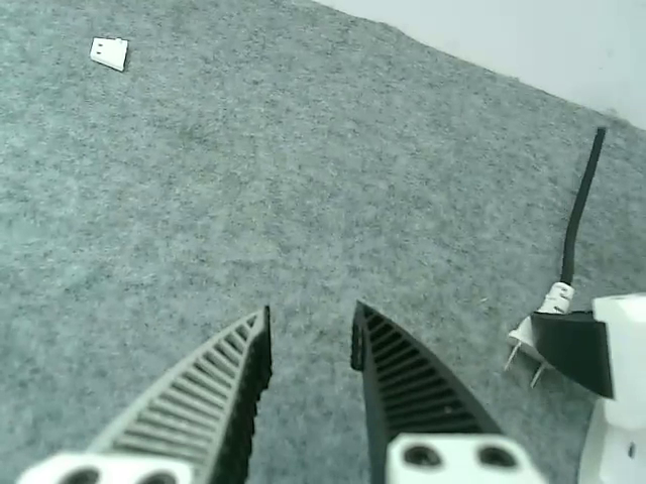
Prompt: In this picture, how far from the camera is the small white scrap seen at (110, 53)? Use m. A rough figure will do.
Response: Somewhere near 0.22 metres.

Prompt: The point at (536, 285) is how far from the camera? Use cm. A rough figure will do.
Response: Looks like 22 centimetres.

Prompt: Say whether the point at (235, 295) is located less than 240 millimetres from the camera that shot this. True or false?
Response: true

